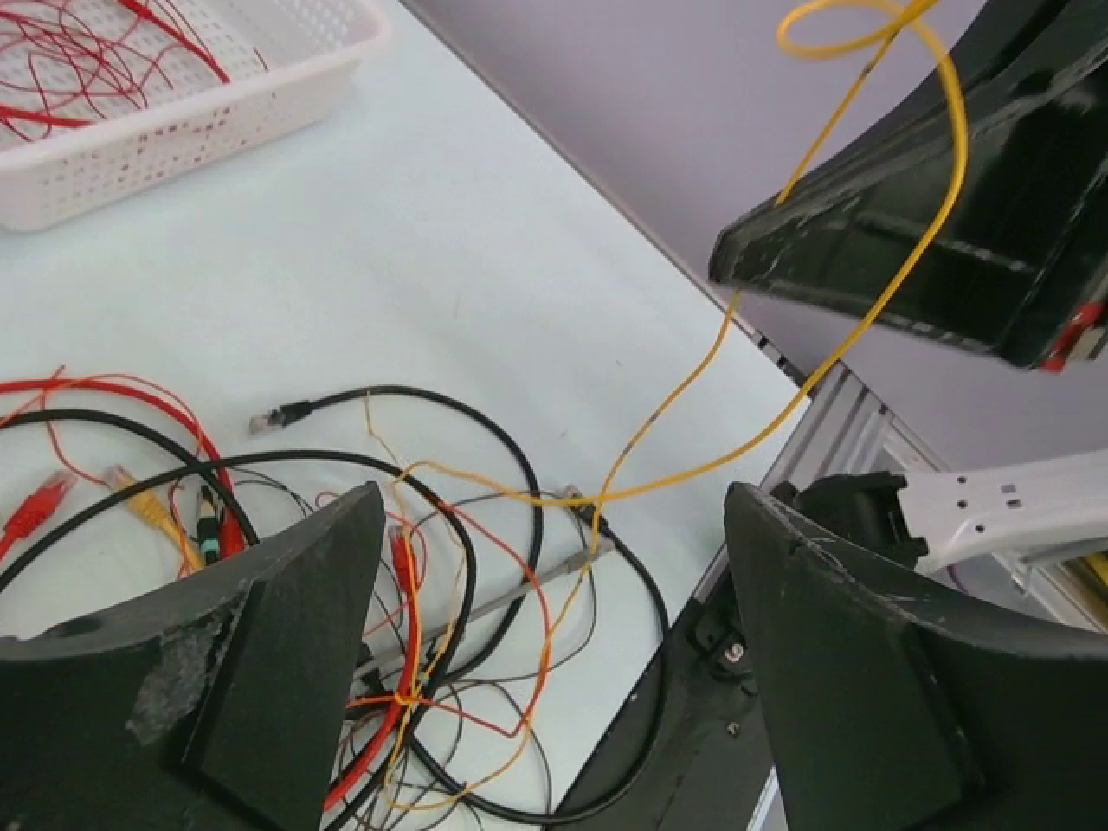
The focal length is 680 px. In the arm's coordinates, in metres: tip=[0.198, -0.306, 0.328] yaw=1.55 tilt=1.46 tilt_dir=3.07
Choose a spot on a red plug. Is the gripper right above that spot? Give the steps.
Red plug: at (40, 506)
Going straight down, the gripper lands at: (332, 715)
Offset right in the picture ≈ -0.175 m
Offset up in the picture ≈ 0.092 m
Picture right, in the arm's axes = (cos(yaw), sin(yaw)) = (cos(1.55), sin(1.55)) = (0.021, 1.000)
Picture up, in the arm's axes = (-sin(yaw), cos(yaw)) = (-1.000, 0.021)
Move = offset right × picture right + offset up × picture up = -0.175 × (0.021, 1.000) + 0.092 × (-1.000, 0.021) = (-0.096, -0.173) m
Target = tip + move = (0.198, -0.306) + (-0.096, -0.173) = (0.102, -0.479) m
Distance to move = √((-0.096)² + (-0.173)²) = 0.198 m
Lined up (within 0.02 m)? 0.198 ≥ 0.02, so no
